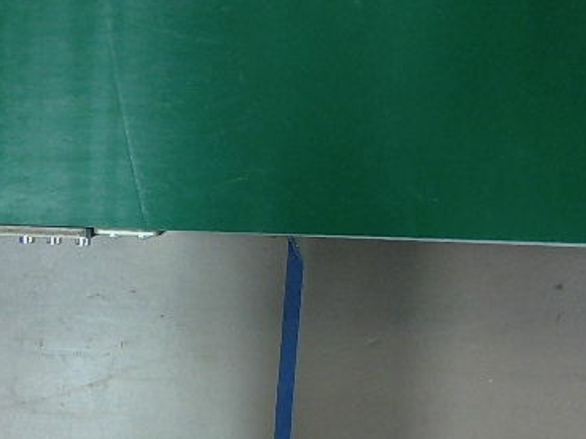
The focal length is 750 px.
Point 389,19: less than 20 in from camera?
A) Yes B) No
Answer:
A
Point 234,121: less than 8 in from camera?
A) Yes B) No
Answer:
B
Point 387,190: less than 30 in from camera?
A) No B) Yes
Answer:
B
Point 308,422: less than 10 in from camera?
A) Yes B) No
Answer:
B
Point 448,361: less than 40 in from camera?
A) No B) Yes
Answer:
B
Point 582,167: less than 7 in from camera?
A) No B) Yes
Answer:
A
